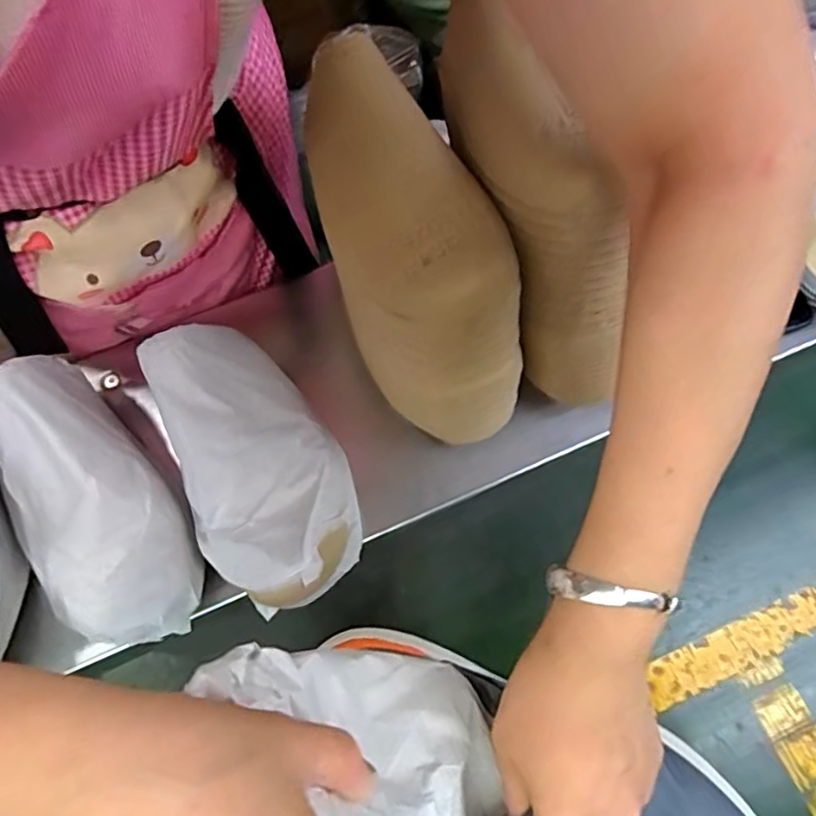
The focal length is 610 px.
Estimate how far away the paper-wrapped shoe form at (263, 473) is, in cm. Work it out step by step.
Edge pixels: (213, 326), (305, 606)
True span ≈ 20.0 cm
Span in pixels = √((305 − 213)² + (606 − 326)²) = 295 px
Depth = focal length × true span / span in pixels = 610 × 20.0 / 295 = 41.4 cm
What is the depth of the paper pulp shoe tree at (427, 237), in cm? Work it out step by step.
Edge pixels: (355, 31), (472, 443)
True span ≈ 28.6 cm
Span in pixels = √((472 − 355)² + (443 − 31)²) = 428 px
Depth = focal length × true span / span in pixels = 610 × 28.6 / 428 = 40.8 cm
